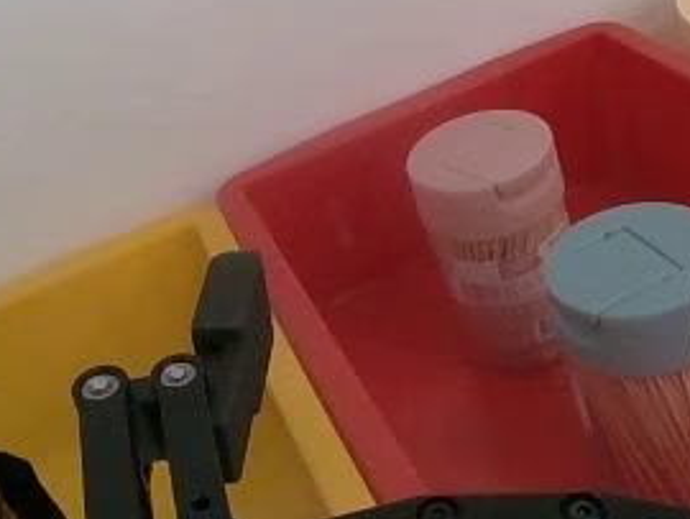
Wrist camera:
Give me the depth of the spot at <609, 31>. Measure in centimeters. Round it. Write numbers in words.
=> forty-three centimetres
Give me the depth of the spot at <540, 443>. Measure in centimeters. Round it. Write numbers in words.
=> thirty-five centimetres
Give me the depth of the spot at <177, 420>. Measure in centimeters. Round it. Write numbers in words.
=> fifteen centimetres
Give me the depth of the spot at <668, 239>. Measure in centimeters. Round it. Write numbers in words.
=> twenty-seven centimetres
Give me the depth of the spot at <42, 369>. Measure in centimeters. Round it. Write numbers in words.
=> thirty-nine centimetres
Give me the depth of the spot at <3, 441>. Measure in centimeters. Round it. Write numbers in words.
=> forty centimetres
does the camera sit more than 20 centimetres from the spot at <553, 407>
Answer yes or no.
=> yes
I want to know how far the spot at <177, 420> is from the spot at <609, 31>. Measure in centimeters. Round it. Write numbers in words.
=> thirty-three centimetres
